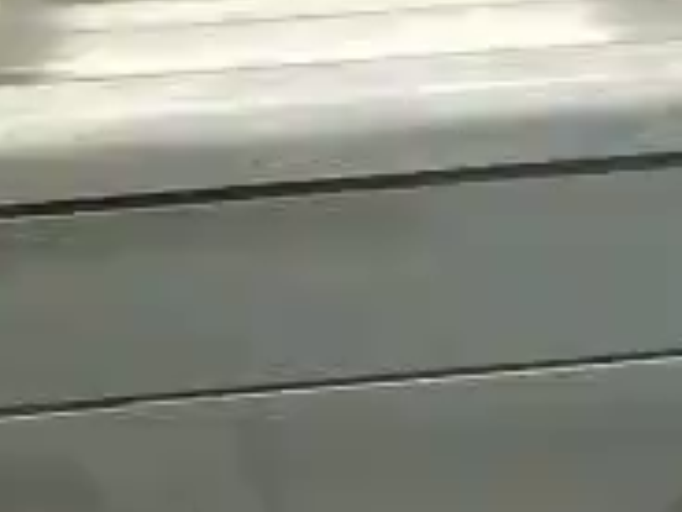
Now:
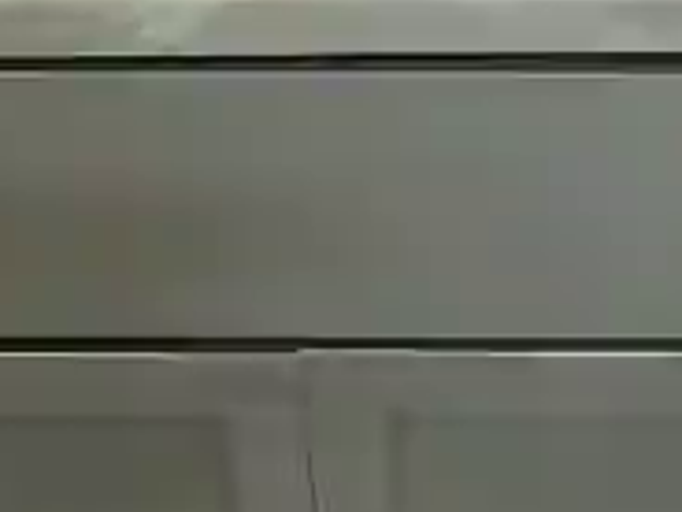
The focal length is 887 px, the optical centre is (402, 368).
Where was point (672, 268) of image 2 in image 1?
[501, 318]
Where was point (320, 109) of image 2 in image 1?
[92, 243]
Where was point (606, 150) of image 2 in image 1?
[416, 245]
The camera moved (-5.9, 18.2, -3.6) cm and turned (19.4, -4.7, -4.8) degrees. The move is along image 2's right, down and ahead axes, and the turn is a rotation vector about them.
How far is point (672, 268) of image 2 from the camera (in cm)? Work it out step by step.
Same point in image 1: (501, 318)
Lens distortion: small
With the camera's turn undone = (501, 318) rotated by (-19.4, 4.7, 4.8) degrees = (573, 639)
Shift in y = 639 - 268 = 371 px
Pixels from centre = 639 - 368 = 271 px
Depth = (focal length × move down - pixels from centre × move ahead) / shift = (887 × 18.2 - 271 × (-3.6)) / 371 = (16143.4 - (-975.6)) / 371 = 17119 / 371 = 46.1 cm
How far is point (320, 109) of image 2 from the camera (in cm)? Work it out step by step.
Same point in image 1: (92, 243)
Lens distortion: small
With the camera's turn undone = (92, 243) rotated by (-19.4, 4.7, 4.8) degrees = (169, 523)
Shift in y = 523 - 109 = 414 px
Pixels from centre = 523 - 368 = 155 px
Depth = (focal length × move down - pixels from centre × move ahead) / shift = (887 × 18.2 - 155 × (-3.6)) / 414 = (16143.4 - (-558)) / 414 = 16701.4 / 414 = 40.3 cm
